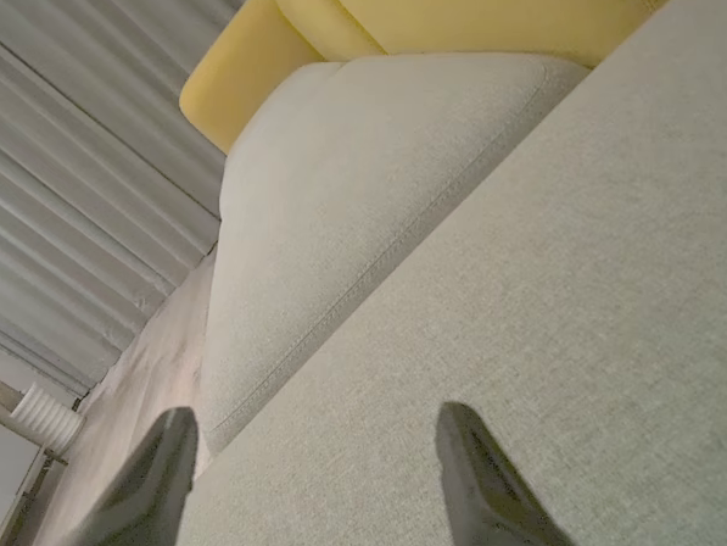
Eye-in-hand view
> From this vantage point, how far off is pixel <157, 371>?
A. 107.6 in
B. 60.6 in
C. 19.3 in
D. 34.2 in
A
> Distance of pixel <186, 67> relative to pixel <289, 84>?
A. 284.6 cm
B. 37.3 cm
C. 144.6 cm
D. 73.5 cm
C
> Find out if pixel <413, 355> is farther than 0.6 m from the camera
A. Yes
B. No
B
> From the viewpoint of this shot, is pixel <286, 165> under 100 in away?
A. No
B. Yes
B
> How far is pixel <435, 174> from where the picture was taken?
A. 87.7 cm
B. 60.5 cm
B
